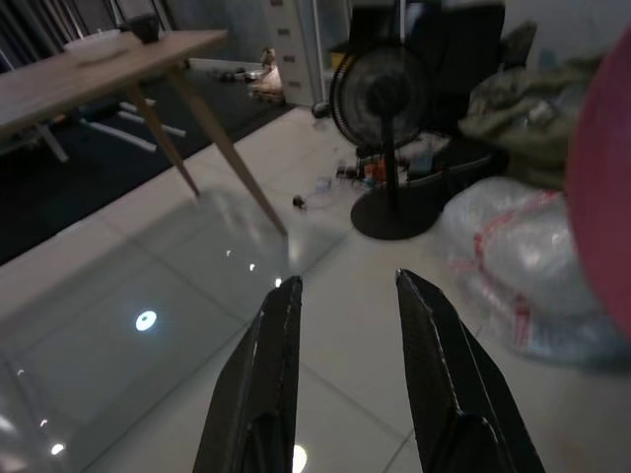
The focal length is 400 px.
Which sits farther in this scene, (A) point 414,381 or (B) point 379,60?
(B) point 379,60

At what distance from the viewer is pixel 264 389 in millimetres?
69

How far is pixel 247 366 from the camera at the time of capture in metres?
0.074

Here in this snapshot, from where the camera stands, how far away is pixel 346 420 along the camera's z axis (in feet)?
2.924

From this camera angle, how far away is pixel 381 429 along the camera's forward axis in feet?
2.841

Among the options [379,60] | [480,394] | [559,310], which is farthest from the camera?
[379,60]

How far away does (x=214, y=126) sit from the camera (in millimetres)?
1150

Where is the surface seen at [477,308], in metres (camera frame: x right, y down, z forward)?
(0.403, 0.187, 1.034)

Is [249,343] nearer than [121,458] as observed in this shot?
Yes

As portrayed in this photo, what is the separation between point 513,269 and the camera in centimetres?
86.4

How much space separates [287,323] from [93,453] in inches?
44.29

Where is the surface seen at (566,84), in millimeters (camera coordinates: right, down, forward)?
(636, -396, 1040)

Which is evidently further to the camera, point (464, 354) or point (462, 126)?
point (462, 126)

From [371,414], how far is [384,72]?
2.914 feet

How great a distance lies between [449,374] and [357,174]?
1.572 meters

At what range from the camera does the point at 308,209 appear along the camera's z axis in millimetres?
1528

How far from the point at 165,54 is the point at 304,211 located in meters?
0.729

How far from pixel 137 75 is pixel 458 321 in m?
1.006

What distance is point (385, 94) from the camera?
1.136 meters

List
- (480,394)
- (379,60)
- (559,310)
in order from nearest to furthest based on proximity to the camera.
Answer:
(480,394) → (559,310) → (379,60)

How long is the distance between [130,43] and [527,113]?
3.593 feet

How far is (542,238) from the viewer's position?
2.784 feet

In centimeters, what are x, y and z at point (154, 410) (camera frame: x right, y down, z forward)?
(-41.9, 43.7, 100.2)
